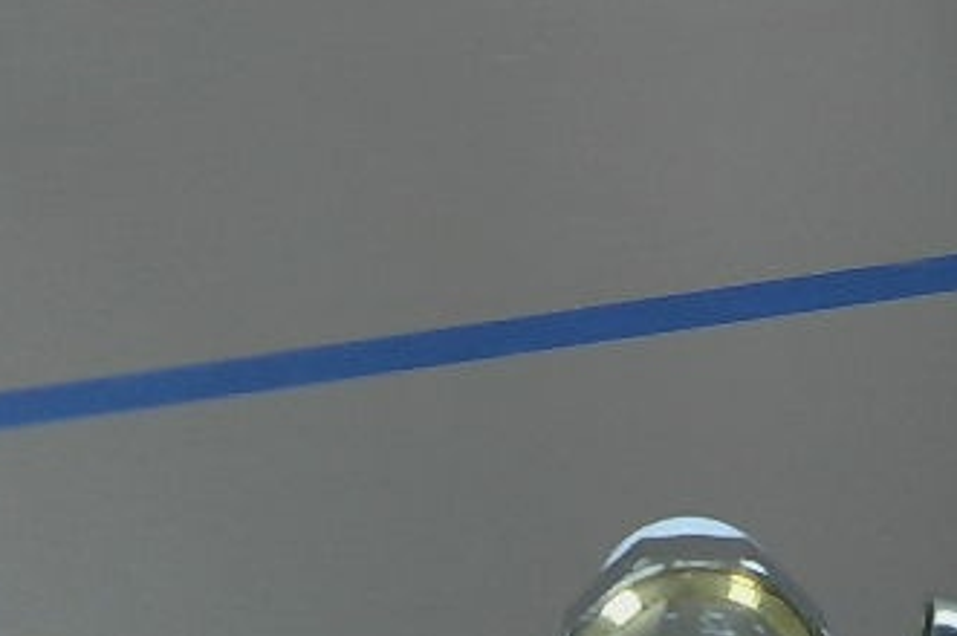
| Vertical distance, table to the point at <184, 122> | 0.0 inches. |
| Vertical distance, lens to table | 14.5 inches. |
